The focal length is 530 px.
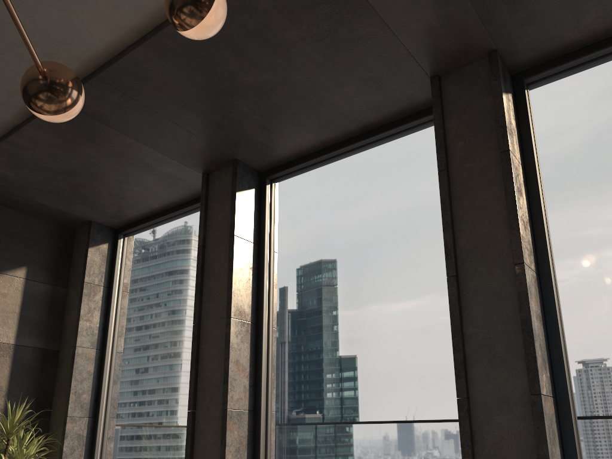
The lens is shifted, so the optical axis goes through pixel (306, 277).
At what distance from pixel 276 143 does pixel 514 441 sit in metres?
2.44

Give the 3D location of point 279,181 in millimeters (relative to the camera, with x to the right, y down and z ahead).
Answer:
(-202, -735, 4018)

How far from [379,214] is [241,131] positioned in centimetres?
110

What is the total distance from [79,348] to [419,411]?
3.18m

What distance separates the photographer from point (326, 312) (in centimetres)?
346

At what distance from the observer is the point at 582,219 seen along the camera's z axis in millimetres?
2634

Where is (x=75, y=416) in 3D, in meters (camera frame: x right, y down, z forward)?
(-1.99, 1.19, 4.54)

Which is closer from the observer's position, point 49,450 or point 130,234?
point 49,450

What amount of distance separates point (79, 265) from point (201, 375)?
2130 millimetres

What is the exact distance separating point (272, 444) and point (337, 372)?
0.68 m

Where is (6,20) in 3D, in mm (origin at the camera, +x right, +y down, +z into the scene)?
(-1517, -1308, 2677)

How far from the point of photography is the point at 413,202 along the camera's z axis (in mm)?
3253

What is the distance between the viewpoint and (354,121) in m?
3.46

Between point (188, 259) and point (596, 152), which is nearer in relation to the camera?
point (596, 152)

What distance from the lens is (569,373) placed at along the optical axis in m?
2.51

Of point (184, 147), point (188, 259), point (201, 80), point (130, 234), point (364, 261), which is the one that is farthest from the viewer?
point (130, 234)

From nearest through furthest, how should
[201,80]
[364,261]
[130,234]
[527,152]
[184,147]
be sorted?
[527,152]
[201,80]
[364,261]
[184,147]
[130,234]

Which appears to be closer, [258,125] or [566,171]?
[566,171]

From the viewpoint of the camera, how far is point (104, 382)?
475cm

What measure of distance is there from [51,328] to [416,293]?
3.49 meters

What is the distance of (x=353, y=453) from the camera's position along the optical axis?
3.10 m

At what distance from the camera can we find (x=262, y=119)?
3429 millimetres

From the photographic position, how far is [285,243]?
3825mm
